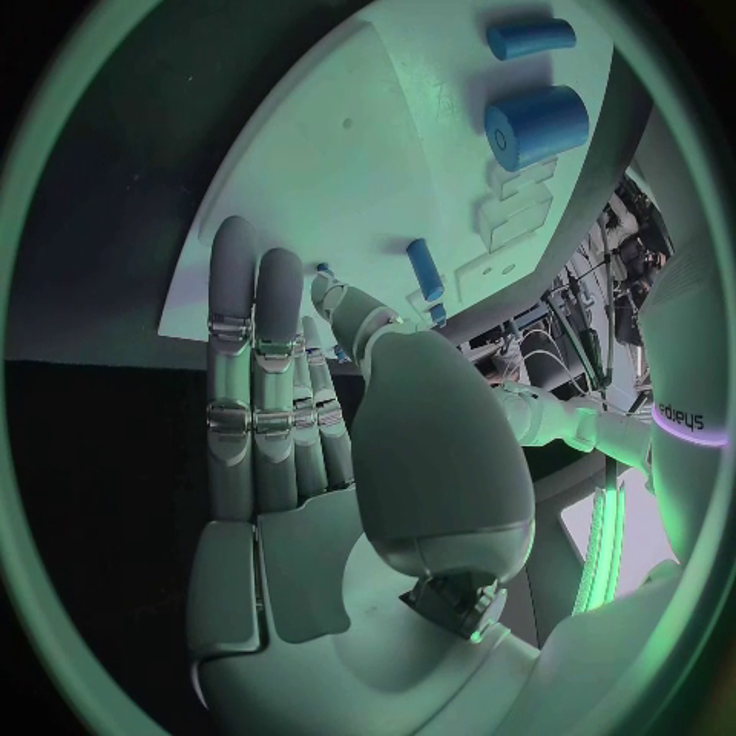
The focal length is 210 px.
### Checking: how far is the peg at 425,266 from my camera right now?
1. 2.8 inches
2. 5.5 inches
2

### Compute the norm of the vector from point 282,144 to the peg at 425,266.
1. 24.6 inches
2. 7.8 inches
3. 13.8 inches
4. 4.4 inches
4

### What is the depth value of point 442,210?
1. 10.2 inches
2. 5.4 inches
2

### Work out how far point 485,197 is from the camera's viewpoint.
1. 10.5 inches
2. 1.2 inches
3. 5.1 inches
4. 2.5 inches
3

